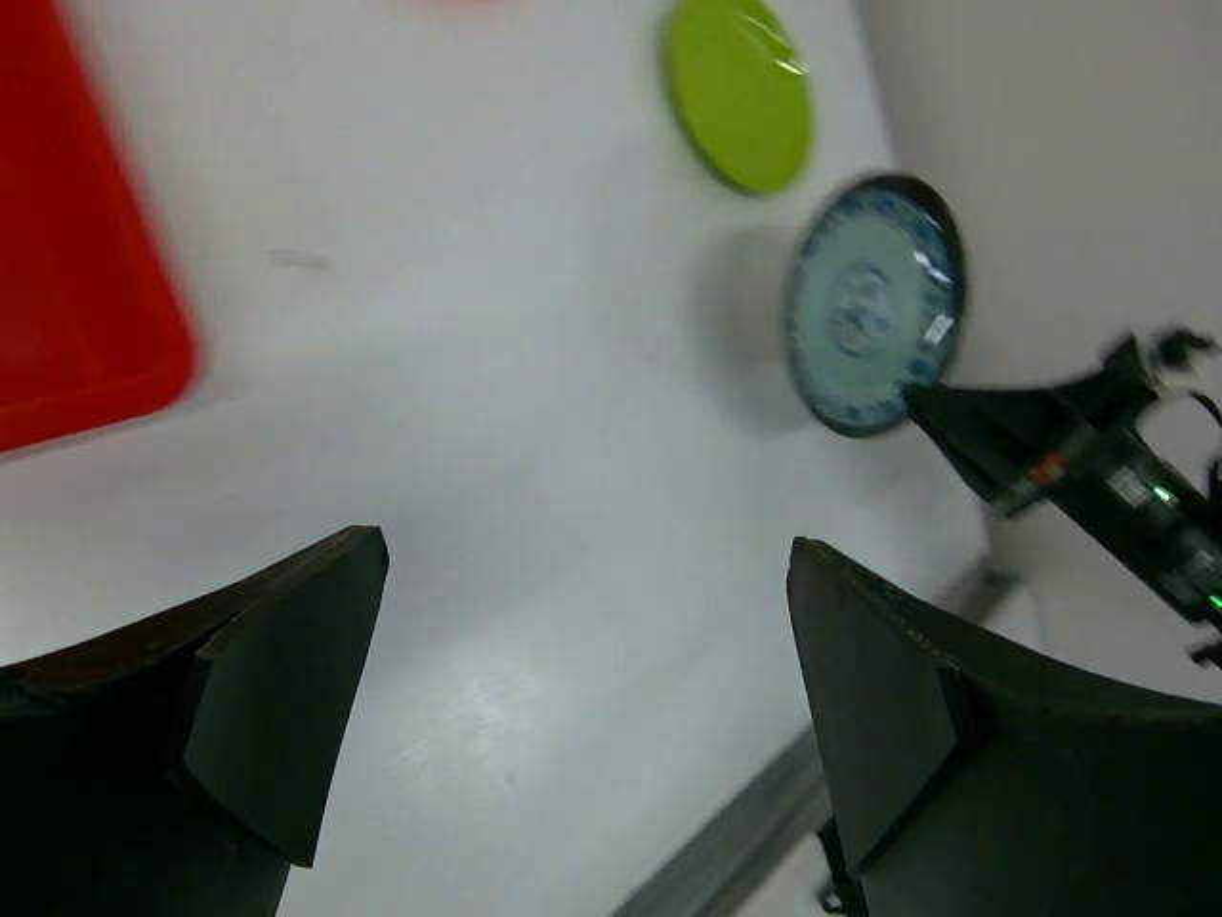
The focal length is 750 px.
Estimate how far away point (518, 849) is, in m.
0.389
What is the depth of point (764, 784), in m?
0.511
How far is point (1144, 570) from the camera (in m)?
0.420
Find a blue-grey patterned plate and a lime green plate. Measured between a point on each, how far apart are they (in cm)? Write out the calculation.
Blue-grey patterned plate: pixel (881, 276), depth ≈ 46.2 cm
Lime green plate: pixel (739, 86), depth ≈ 53.9 cm
Offset in the image plane ≈ 17.3 cm
Depth offset = 53.9 − 46.2 = 7.7 cm
Total distance = √(offset in the image plane² + depth offset²) = √(17.3² + 7.7²) = 18.9 cm
